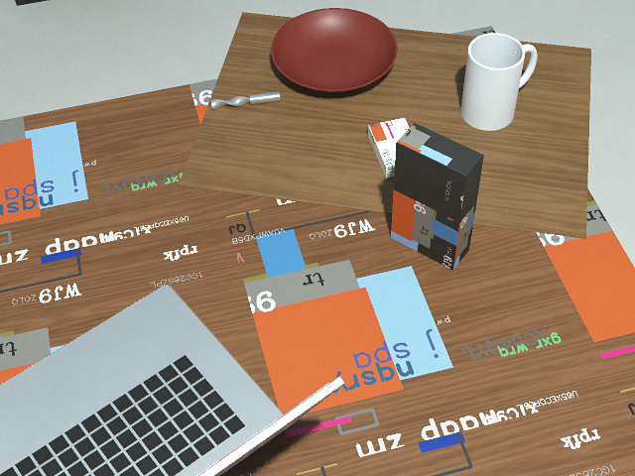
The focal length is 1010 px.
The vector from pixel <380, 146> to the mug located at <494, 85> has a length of 16 centimeters.
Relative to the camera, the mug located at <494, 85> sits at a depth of 125 centimeters.
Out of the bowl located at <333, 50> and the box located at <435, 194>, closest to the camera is the box.
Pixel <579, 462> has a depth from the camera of 102 centimeters.
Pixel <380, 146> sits 127 centimeters from the camera.
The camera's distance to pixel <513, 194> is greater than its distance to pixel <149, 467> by 24 centimeters.
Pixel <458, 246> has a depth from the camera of 114 centimeters.
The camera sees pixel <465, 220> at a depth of 112 centimeters.
